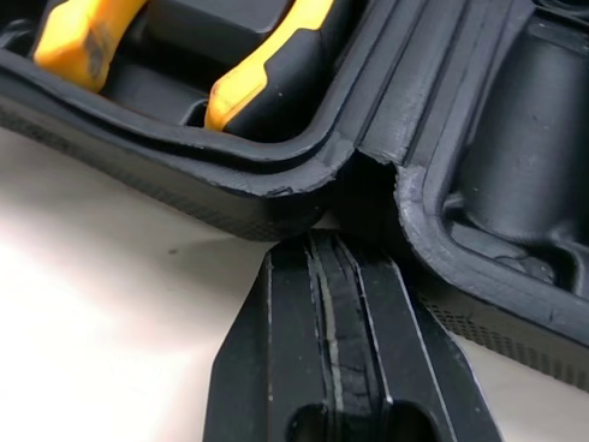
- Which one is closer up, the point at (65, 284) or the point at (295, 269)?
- The point at (295, 269).
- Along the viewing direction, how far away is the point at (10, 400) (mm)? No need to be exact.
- 87 millimeters.
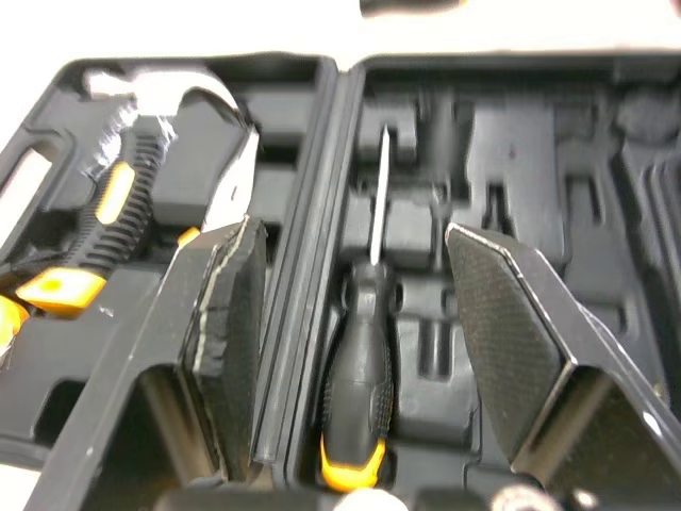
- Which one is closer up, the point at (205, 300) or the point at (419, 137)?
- The point at (205, 300).
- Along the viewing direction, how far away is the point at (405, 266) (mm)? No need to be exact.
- 186 millimeters.
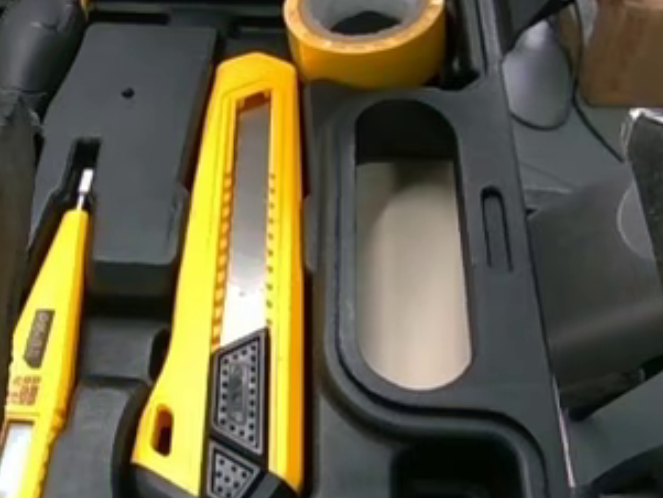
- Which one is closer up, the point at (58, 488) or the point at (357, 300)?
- The point at (58, 488).
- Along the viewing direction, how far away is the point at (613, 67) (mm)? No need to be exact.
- 1203 millimeters.
